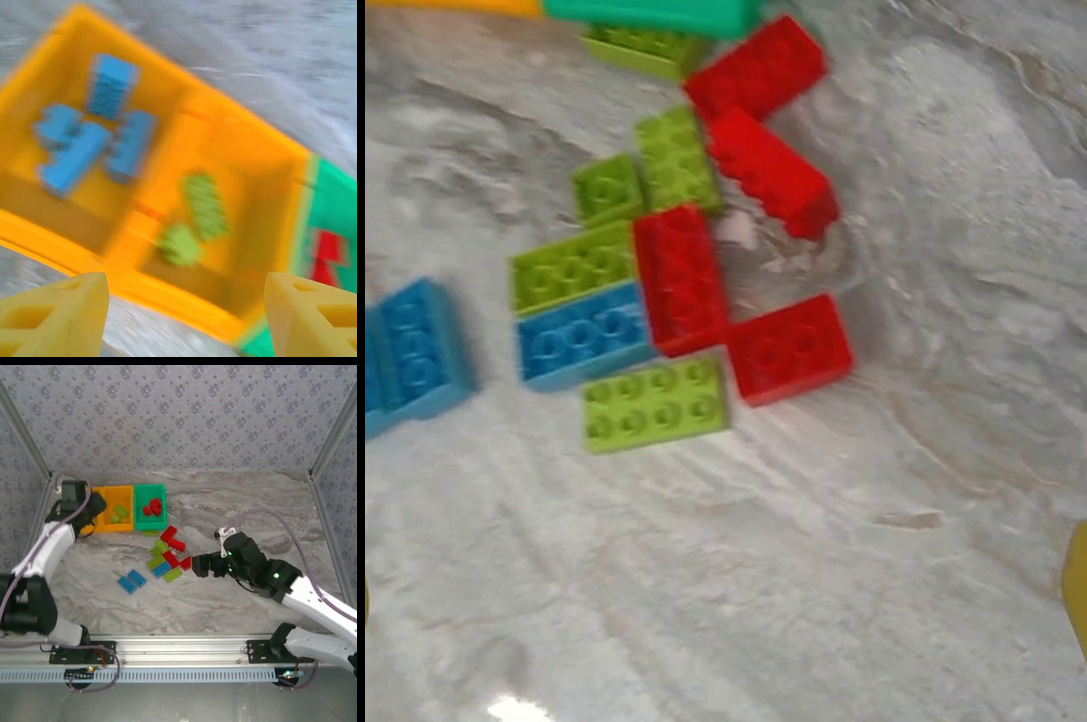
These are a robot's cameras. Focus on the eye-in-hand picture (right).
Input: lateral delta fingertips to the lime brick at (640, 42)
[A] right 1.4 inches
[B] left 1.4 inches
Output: B
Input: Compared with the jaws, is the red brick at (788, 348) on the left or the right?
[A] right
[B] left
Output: A
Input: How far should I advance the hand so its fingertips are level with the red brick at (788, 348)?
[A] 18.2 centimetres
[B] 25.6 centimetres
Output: A
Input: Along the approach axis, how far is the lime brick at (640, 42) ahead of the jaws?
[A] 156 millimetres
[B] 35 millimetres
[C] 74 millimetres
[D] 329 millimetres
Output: D
